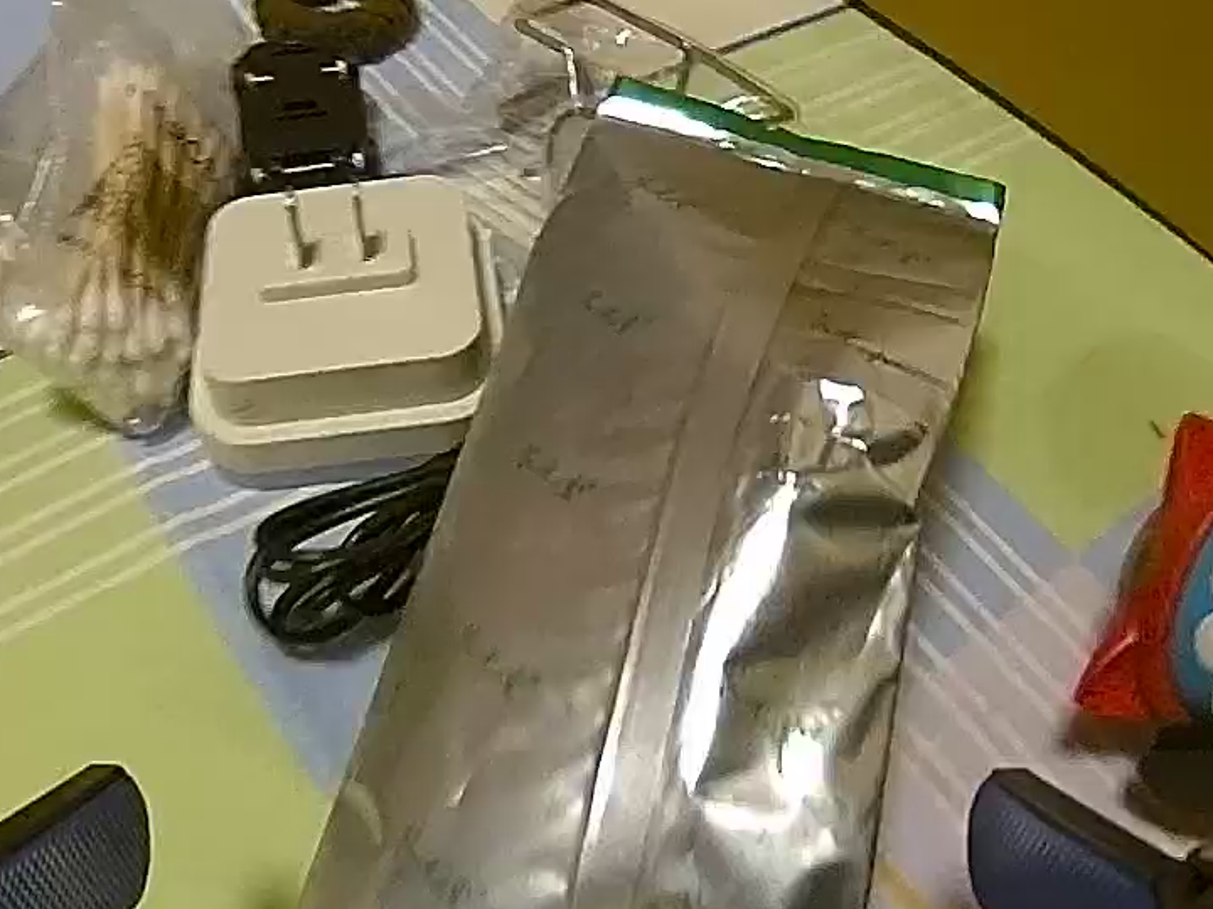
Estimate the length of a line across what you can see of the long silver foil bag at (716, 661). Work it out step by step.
Physical span ~ 7.4 cm
Edges: (416, 583), (892, 707)
Span in the image = sqrt((892 - 416)**2 + (707 - 583)**2) = 492 px
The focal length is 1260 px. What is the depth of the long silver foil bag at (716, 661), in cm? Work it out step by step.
Depth = focal length * physical span / span in the image = 1260 * 7.4 / 492 = 19.0 cm
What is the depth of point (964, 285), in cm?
20.2
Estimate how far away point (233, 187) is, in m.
0.272
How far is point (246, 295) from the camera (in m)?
0.241
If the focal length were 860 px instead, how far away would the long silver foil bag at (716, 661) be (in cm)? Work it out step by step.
Depth = focal length * physical span / span in the image = 860 * 7.4 / 492 = 12.9 cm
